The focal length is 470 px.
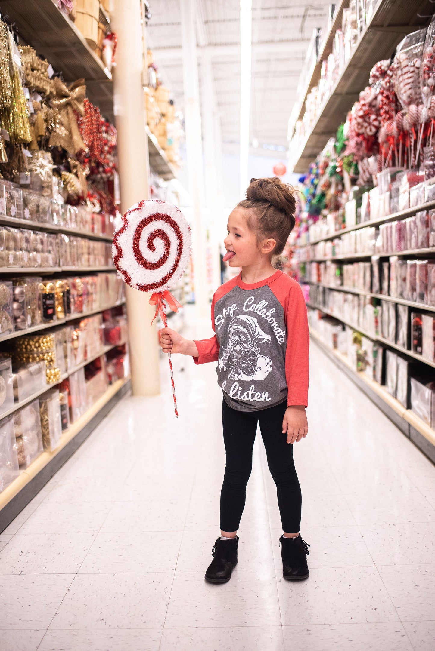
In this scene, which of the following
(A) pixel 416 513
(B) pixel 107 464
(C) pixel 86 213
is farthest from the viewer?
(C) pixel 86 213

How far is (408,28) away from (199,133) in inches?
300

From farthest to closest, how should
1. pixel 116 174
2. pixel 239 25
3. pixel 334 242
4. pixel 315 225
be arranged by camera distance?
pixel 239 25 → pixel 315 225 → pixel 334 242 → pixel 116 174

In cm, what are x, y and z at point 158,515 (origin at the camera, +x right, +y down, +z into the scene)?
(-26, 83, 206)

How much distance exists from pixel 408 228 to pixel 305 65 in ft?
13.1

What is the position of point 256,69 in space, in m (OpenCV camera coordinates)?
(0.96, -6.25, 11.55)

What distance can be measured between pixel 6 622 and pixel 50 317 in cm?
150

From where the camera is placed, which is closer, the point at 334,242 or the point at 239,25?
the point at 334,242

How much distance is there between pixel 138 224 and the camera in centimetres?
156

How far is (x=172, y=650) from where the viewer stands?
130 centimetres

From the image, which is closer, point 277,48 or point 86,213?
point 86,213

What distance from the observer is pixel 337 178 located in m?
4.92

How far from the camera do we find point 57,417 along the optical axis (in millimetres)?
2602

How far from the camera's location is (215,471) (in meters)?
2.49

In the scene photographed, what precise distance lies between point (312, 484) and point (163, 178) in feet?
18.6

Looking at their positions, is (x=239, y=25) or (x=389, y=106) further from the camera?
(x=239, y=25)

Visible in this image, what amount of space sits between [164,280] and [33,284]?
3.58ft

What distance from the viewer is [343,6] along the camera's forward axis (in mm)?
3727

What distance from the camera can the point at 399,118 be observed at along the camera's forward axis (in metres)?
2.78

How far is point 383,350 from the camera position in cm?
347

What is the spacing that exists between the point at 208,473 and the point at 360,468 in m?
0.80

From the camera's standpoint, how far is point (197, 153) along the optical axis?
381 inches

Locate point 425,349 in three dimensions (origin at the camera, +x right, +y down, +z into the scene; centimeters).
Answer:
(114, 13, 259)
